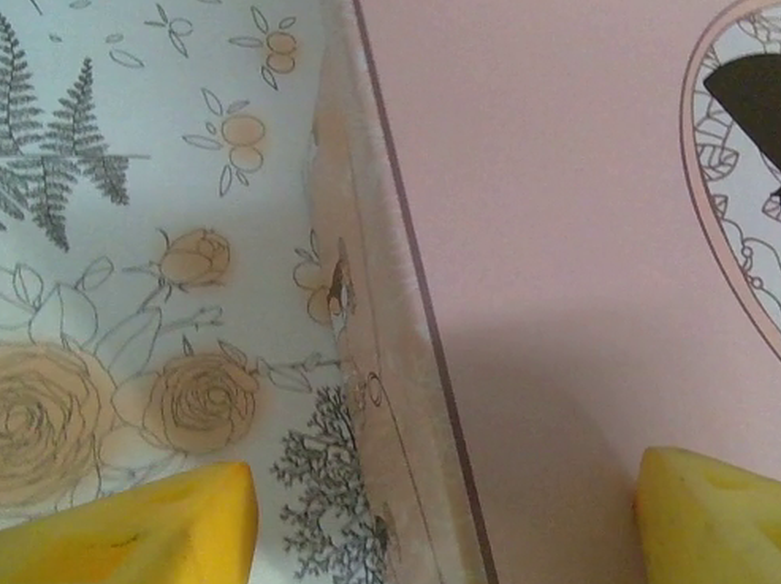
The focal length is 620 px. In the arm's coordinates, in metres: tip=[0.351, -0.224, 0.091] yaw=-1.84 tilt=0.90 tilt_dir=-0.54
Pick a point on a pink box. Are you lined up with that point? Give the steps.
Pink box: at (566, 119)
Spot straight below the gripper: (441, 489)
Offset right in the image ≈ 0.028 m
Offset up in the image ≈ 0.073 m
Image right, in the arm's axes = (cos(yaw), sin(yaw)) = (cos(-1.84), sin(-1.84)) = (-0.266, -0.964)
Image up, in the arm's axes = (-sin(yaw), cos(yaw)) = (0.964, -0.266)
Move = offset right × image right + offset up × image up = 0.028 × (-0.266, -0.964) + 0.073 × (0.964, -0.266) = (0.063, -0.046) m
Target = tip + move = (0.351, -0.224) + (0.063, -0.046) = (0.414, -0.270) m
Length of the move = √(0.063² + (-0.046)²) = 0.078 m
Lined up (within 0.02 m)? 0.078 ≥ 0.02, so no
